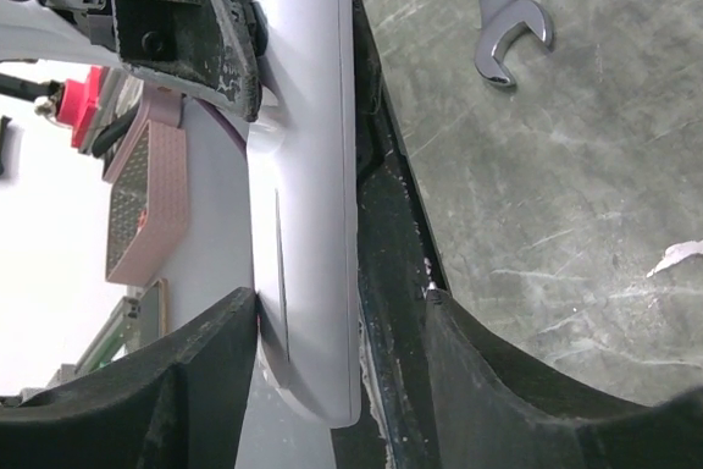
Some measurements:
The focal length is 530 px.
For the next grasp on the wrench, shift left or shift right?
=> My answer: right.
